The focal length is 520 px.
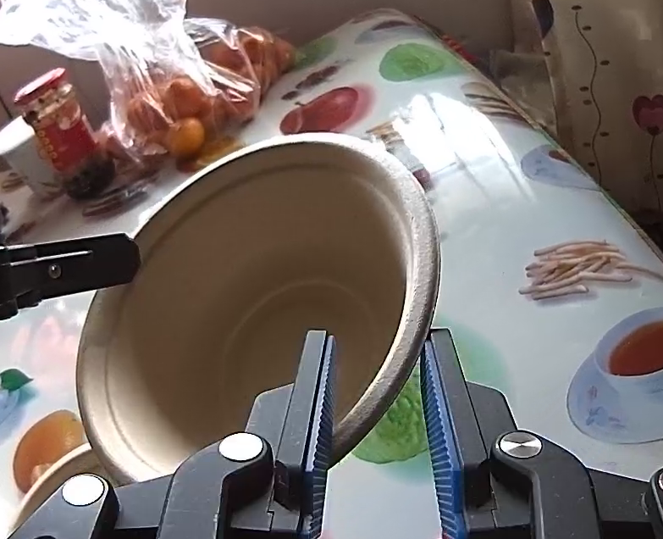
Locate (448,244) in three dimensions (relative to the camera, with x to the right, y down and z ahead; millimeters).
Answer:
(70, -14, 306)

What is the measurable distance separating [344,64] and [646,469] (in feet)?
1.621

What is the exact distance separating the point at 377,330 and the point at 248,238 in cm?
6.1

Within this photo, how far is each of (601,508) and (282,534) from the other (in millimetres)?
49

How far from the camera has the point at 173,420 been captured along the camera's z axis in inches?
6.85

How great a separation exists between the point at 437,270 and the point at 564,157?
0.256m

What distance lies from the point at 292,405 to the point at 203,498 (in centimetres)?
3.1

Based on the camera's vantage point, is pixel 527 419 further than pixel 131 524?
Yes

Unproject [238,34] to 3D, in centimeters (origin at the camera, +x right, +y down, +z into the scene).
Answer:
(-10.8, -25.8, 53.1)

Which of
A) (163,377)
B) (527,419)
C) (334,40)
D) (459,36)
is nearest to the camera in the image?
(163,377)

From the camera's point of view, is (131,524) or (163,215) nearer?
(131,524)

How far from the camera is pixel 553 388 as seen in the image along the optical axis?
0.714 ft

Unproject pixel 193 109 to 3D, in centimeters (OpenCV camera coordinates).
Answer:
(-14.0, -15.6, 49.1)

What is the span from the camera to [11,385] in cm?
34.2

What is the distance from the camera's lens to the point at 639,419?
7.46 inches

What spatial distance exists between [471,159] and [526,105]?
1.206 feet

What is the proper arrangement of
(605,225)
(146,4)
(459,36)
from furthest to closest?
1. (459,36)
2. (146,4)
3. (605,225)

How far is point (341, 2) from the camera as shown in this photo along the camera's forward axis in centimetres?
65.7

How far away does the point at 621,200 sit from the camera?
479mm

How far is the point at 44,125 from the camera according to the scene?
462 mm

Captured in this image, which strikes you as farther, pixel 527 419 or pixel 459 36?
pixel 459 36

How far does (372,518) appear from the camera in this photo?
209mm

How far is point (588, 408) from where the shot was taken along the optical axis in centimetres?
20.4
